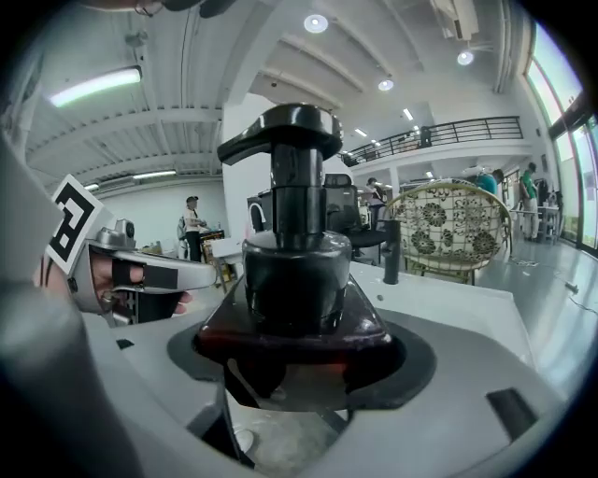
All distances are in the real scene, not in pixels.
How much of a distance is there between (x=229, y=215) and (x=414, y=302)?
1764 mm

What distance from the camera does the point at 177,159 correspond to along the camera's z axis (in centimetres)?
260.2

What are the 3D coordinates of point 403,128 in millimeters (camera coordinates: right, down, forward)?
(3848, -3973, 3747)

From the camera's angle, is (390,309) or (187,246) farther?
(187,246)

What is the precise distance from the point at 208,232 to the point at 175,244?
2.126 m

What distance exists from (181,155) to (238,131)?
2318 millimetres

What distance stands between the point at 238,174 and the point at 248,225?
73.8 cm

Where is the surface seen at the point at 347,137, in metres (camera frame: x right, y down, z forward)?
(2.172, -4.436, 5.463)

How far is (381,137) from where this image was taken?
4.545m

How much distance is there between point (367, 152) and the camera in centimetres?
521.5

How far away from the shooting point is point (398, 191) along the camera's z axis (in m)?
4.538

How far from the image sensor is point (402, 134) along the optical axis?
3845mm

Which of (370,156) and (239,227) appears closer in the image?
(239,227)

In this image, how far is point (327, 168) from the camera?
138.87 inches

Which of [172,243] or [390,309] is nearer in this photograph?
[390,309]

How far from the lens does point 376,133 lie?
4.554 metres

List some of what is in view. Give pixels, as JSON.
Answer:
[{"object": "dark pump bottle", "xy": [293, 267]}]

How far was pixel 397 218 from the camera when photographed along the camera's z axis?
1.501 ft
